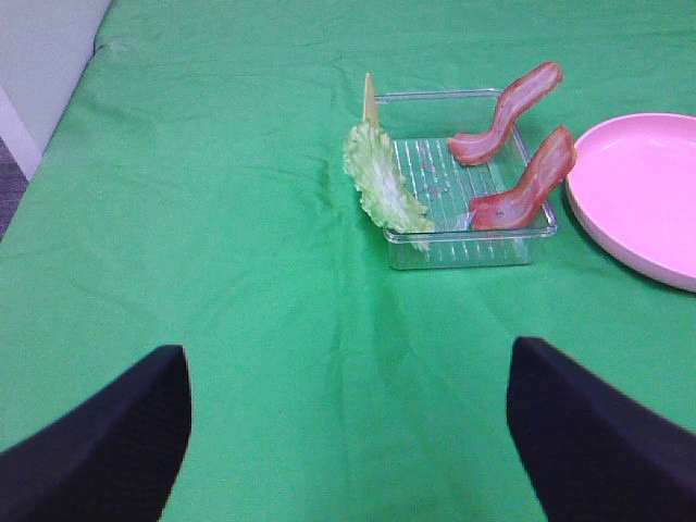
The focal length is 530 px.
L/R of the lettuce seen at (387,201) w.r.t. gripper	right
